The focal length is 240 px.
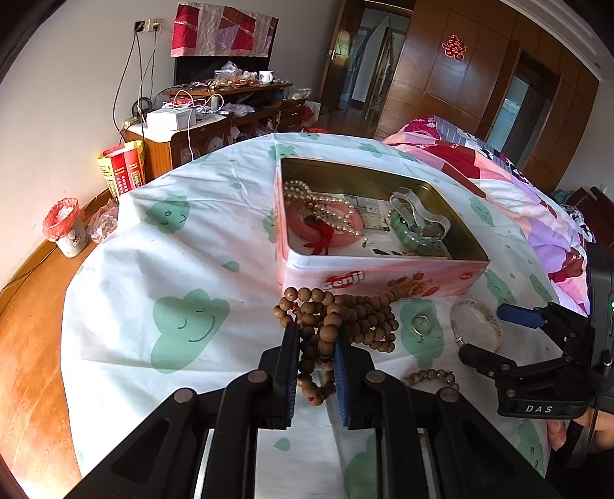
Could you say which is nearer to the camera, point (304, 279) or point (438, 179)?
point (304, 279)

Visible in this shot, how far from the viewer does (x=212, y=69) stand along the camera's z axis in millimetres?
1138

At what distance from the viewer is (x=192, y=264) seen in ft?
0.538

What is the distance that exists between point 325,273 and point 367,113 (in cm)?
447.9

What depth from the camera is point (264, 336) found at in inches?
5.56

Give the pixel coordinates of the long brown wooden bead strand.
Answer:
[335,322]

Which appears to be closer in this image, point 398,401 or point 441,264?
point 398,401

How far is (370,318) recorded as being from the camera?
0.133 m

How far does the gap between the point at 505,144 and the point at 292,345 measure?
4.151m

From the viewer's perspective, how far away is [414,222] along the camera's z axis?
0.238 metres

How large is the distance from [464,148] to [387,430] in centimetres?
105.7

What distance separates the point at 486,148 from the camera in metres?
1.170

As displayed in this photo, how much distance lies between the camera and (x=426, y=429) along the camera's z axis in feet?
0.179

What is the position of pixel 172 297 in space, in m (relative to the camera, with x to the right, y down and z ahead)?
(-0.088, 0.030, 0.140)

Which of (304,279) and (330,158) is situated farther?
(330,158)

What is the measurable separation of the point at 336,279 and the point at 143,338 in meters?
0.130

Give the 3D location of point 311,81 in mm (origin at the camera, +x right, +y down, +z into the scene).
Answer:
(35, -2042, 2451)

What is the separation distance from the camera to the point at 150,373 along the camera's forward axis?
0.102 m
